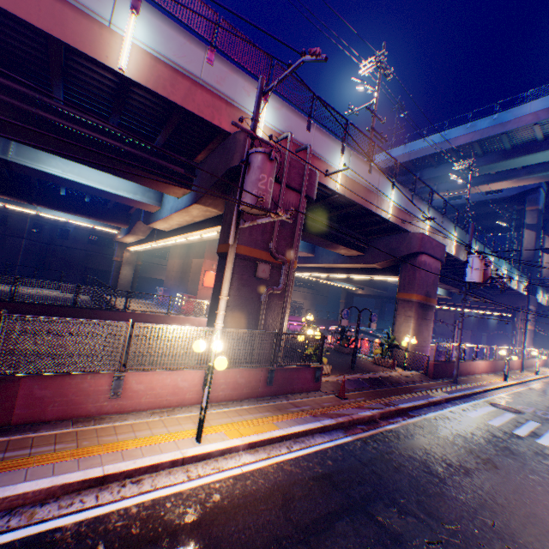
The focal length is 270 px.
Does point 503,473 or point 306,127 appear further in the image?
point 306,127

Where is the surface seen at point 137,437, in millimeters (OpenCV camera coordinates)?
(-2919, 3468, 5855)

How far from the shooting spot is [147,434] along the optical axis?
19.7ft

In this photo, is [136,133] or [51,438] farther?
[136,133]

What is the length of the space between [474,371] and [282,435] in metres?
20.8

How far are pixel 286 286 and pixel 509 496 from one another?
27.3 ft

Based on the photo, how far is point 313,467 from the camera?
6.17 metres

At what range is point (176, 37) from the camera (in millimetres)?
9203

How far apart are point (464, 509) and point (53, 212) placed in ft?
116

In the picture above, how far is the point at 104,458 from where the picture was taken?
198 inches

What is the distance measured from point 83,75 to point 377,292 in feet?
180

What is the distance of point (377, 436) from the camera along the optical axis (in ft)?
27.1

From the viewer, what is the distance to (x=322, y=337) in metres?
10.7

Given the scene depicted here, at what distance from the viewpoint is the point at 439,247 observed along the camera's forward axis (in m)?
20.0

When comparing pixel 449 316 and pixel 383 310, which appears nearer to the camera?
pixel 449 316

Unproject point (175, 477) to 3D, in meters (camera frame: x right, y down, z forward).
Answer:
(-1.85, 3.78, 5.12)

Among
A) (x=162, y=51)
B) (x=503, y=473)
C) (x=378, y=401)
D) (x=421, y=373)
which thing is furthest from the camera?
(x=421, y=373)

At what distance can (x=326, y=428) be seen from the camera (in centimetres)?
800

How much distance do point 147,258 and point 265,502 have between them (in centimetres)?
4794

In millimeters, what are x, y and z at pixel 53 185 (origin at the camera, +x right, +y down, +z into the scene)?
(-18017, -7242, 22391)

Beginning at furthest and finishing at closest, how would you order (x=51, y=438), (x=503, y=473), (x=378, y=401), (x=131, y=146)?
(x=131, y=146)
(x=378, y=401)
(x=503, y=473)
(x=51, y=438)

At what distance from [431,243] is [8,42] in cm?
2234

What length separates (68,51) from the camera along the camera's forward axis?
824cm
